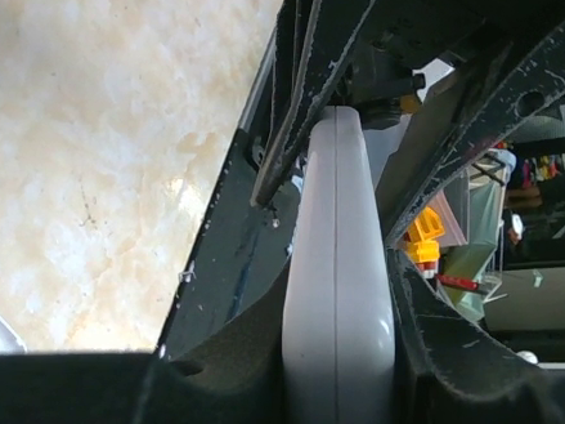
Check if the spot at (25, 18) is closer to camera than the spot at (185, 62).
Answer: yes
the depth at the spot at (25, 39)? Give it in m.
Answer: 0.329 metres
How much is the distance from the spot at (185, 62) to the spot at (67, 23)? Give it in m.
Answer: 0.110 metres
What is the true 3D distance from the spot at (25, 18) to the spot at (17, 192)? Give it in m.
Answer: 0.100 metres
In terms of depth, which comes first from the camera: the spot at (411, 300) or the spot at (17, 192)?
Answer: the spot at (411, 300)
